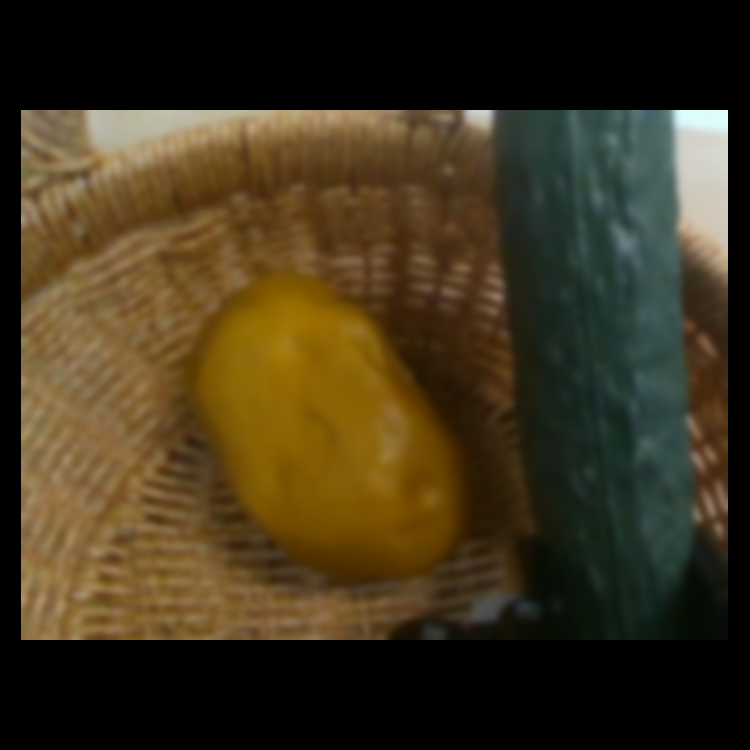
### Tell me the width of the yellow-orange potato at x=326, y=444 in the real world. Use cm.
5.5 cm

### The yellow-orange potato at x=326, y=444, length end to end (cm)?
8.7 cm

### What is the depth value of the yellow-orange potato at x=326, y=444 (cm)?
20.5 cm

